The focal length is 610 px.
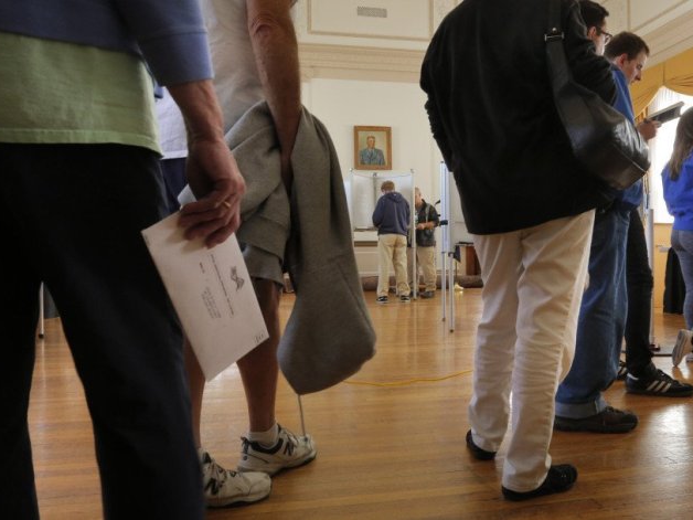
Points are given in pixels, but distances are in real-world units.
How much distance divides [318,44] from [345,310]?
9069 millimetres

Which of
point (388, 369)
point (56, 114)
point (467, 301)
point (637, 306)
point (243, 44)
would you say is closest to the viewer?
point (56, 114)

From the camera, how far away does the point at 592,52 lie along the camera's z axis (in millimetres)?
1342

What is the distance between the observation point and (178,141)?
1.26 meters

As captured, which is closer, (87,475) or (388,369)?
(87,475)

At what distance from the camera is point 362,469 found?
1.63 m

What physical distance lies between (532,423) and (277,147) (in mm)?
840

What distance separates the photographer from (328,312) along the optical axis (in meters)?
1.20

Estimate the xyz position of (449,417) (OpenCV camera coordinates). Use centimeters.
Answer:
(35, 54, 210)

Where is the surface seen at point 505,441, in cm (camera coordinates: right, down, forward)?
(49, 55, 186)

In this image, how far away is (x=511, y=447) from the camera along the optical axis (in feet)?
4.69

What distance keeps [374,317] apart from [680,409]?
340 cm

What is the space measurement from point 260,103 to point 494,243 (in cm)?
68

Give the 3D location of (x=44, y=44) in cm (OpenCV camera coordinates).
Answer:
(-31, -22, 63)

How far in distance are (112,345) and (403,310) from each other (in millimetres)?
5486

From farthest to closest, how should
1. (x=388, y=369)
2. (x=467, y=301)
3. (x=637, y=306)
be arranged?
(x=467, y=301) → (x=388, y=369) → (x=637, y=306)

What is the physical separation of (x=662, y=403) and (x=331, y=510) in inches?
60.4

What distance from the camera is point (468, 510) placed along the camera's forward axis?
1359 mm

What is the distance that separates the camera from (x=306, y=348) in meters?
1.22

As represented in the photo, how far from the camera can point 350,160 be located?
9.78 meters

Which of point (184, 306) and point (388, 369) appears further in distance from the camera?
point (388, 369)

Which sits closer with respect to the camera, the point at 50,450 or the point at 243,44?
the point at 243,44

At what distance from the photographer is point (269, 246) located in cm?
126
